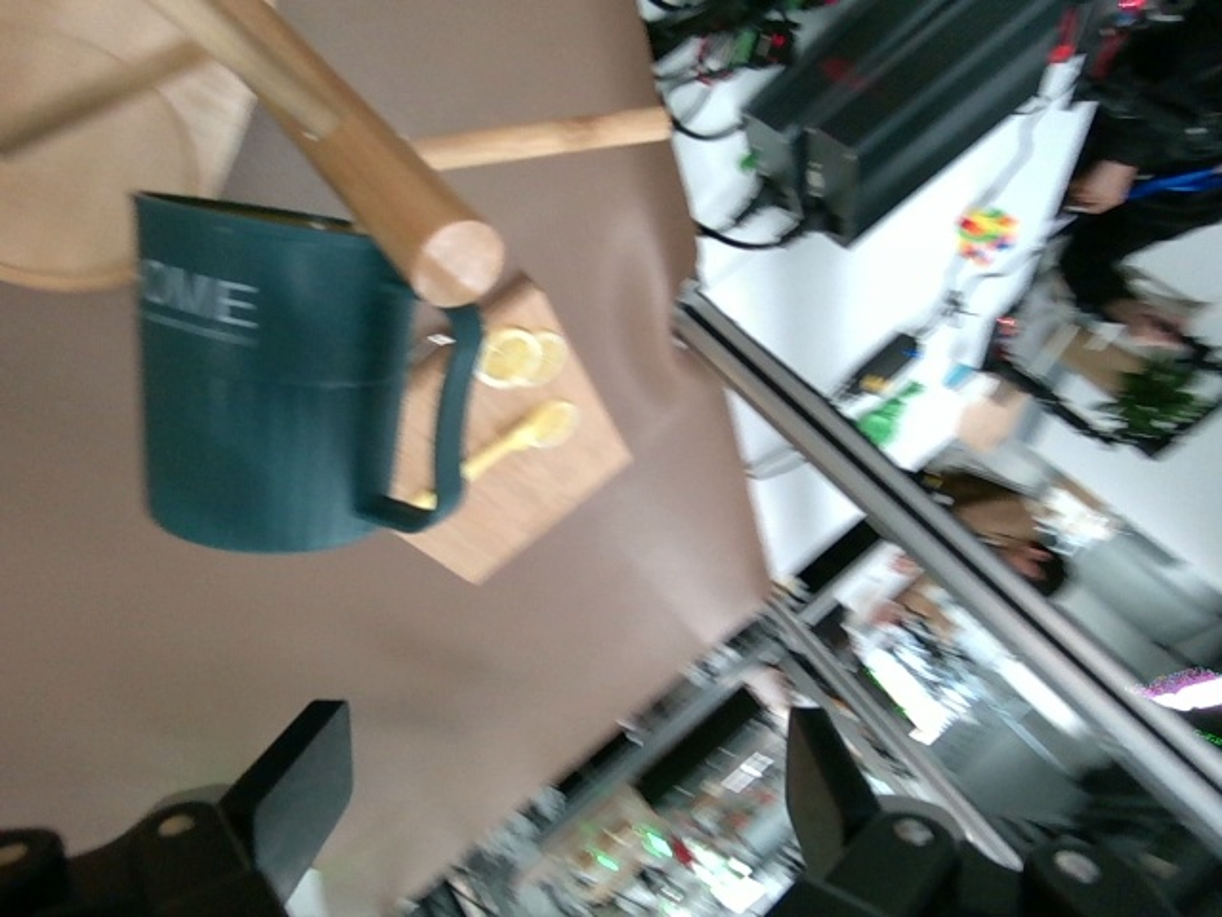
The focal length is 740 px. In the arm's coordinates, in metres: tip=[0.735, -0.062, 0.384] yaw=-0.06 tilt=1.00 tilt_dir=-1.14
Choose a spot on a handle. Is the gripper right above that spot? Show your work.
Handle: at (447, 253)
Where the gripper would land: (355, 437)
Error right in the picture ~ 0.036 m
Error up in the picture ~ 0.059 m
Picture right, in the arm's axes = (cos(yaw), sin(yaw)) = (cos(-0.06), sin(-0.06)) = (0.998, -0.060)
Picture up, in the arm's axes = (-sin(yaw), cos(yaw)) = (0.060, 0.998)
Move = error right * picture right + error up * picture up = 0.036 * (0.998, -0.060) + 0.059 * (0.060, 0.998) = (0.039, 0.057) m
Target = tip + move = (0.735, -0.062) + (0.039, 0.057) = (0.774, -0.005) m
Length of the move = sqrt(0.039**2 + 0.057**2) = 0.069 m
Lined up (within 0.02 m)? 0.069 >= 0.02, so no
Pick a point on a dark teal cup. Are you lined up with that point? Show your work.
Dark teal cup: at (273, 310)
Where the gripper would land: (355, 437)
Error right in the picture ~ -0.003 m
Error up in the picture ~ 0.039 m
Picture right, in the arm's axes = (cos(yaw), sin(yaw)) = (cos(-0.06), sin(-0.06)) = (0.998, -0.060)
Picture up, in the arm's axes = (-sin(yaw), cos(yaw)) = (0.060, 0.998)
Move = error right * picture right + error up * picture up = -0.003 * (0.998, -0.060) + 0.039 * (0.060, 0.998) = (-0.001, 0.039) m
Target = tip + move = (0.735, -0.062) + (-0.001, 0.039) = (0.734, -0.023) m
Length of the move = sqrt((-0.001)**2 + 0.039**2) = 0.039 m
Lined up (within 0.02 m)? 0.039 >= 0.02, so no
